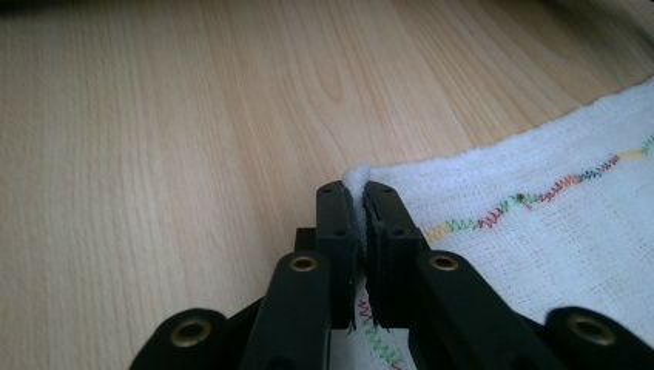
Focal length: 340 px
- camera depth of point column 633, row 93 (cm): 17
- depth of point column 168, row 309 (cm): 10
- nearest to cam (point column 139, row 70|point column 448, row 187): point column 448, row 187
- point column 451, row 107 depth value (cm): 15
- additional distance point column 136, row 110 beyond point column 630, row 318 (cm): 3
- point column 139, row 70–point column 136, row 110 distance (cm): 2
- point-to-point distance point column 630, row 318–point column 451, row 107 (cm): 9
